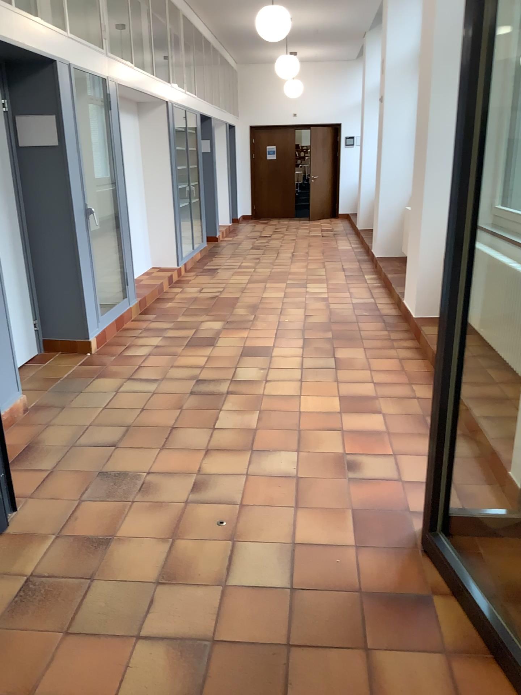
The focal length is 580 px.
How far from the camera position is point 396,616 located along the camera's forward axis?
195 centimetres

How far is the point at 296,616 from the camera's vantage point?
1.96 m

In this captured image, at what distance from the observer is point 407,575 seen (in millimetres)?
2141

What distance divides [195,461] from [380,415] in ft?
3.86

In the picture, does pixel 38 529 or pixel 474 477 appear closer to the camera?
pixel 38 529

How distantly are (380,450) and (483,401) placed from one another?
0.81m

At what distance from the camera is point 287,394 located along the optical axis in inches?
150

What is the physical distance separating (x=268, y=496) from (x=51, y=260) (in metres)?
2.81

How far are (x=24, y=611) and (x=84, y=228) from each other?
3123 millimetres

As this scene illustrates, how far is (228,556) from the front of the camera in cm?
226

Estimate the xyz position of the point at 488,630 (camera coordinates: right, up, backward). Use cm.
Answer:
(71, -90, -178)

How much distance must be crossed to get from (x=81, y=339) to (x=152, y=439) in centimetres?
181

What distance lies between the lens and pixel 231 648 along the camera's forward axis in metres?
1.83

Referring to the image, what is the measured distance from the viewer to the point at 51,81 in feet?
13.5

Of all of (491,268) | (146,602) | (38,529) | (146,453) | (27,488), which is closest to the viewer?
(146,602)

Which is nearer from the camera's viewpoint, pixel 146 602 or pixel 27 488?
pixel 146 602

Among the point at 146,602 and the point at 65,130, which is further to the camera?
the point at 65,130

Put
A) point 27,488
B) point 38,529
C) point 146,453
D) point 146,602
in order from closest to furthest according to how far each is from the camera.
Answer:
point 146,602, point 38,529, point 27,488, point 146,453

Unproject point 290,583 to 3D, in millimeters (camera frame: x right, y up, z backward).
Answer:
(114, -893, -2113)

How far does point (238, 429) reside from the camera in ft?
10.9

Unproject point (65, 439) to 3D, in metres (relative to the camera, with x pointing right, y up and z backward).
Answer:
(-1.08, -0.56, -3.22)

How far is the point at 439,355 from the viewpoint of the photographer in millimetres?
2061

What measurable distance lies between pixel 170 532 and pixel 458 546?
1174mm
